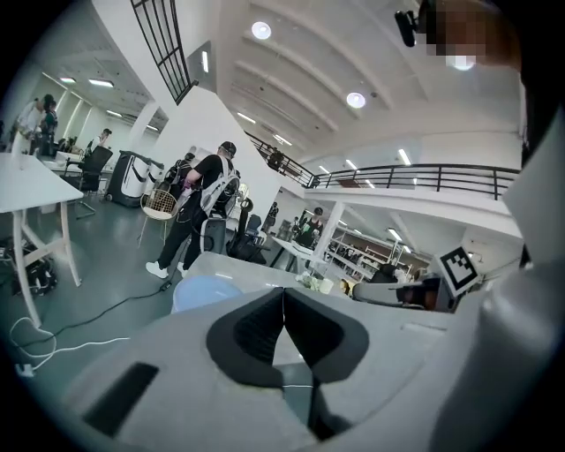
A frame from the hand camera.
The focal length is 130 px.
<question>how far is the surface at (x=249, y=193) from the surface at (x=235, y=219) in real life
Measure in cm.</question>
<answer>approximately 87 cm</answer>
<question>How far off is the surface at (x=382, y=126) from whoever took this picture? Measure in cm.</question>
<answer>approximately 338 cm</answer>
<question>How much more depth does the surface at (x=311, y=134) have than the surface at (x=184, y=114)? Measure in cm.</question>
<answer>approximately 378 cm</answer>
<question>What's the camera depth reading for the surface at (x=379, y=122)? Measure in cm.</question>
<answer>approximately 350 cm</answer>
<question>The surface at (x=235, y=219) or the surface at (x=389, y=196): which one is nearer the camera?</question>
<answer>the surface at (x=389, y=196)</answer>
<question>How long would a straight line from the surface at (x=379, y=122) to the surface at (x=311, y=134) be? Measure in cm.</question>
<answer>approximately 362 cm</answer>
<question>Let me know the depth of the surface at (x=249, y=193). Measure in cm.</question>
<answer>approximately 387 cm</answer>
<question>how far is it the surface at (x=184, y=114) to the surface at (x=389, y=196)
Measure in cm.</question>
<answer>approximately 576 cm</answer>
